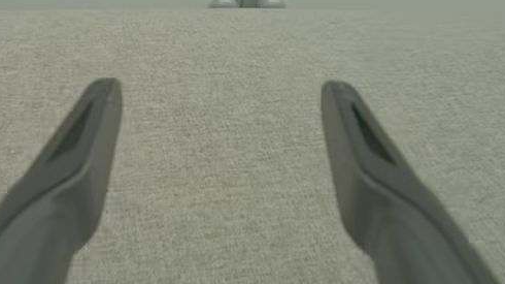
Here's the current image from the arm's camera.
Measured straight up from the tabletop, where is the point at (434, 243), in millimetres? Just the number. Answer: 92
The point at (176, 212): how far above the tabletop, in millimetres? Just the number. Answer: 0
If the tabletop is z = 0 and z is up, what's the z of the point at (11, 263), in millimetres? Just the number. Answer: 86
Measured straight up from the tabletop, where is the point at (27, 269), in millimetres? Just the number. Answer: 85
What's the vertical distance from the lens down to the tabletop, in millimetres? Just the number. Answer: 146
